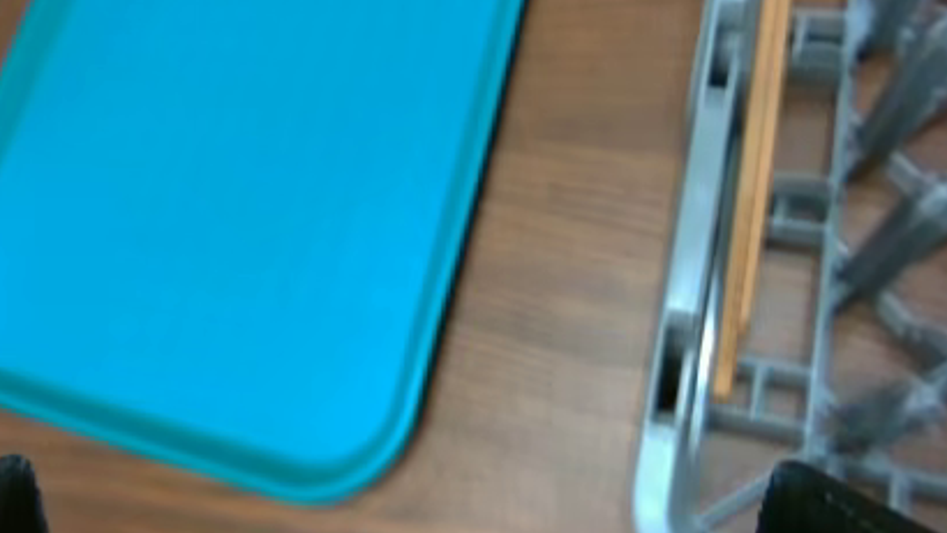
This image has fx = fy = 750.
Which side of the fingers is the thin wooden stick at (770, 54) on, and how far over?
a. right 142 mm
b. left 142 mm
a

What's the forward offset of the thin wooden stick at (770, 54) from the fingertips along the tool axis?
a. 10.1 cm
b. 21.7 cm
b

